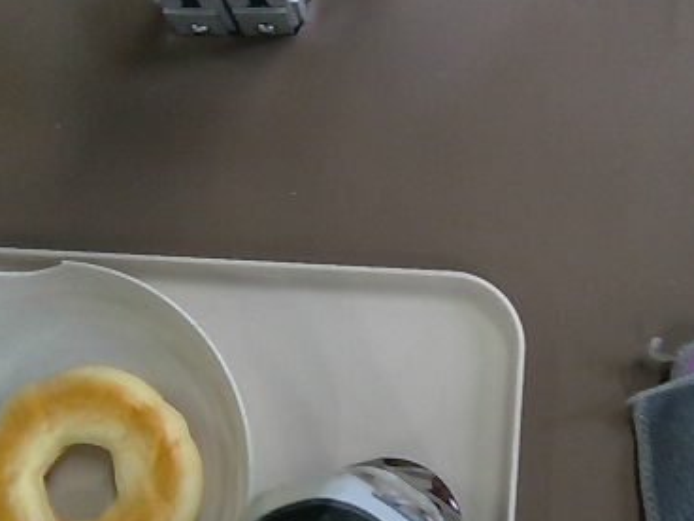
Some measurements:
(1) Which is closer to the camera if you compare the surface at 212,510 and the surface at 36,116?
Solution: the surface at 212,510
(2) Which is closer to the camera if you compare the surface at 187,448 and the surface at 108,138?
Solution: the surface at 187,448
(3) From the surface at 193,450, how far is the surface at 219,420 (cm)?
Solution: 1.9 cm
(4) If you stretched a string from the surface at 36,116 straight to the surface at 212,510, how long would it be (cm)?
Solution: 21.6 cm
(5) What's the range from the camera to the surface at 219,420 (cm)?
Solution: 38.3 cm
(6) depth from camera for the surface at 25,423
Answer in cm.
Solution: 38.1 cm
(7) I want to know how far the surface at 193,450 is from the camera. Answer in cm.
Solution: 37.1 cm
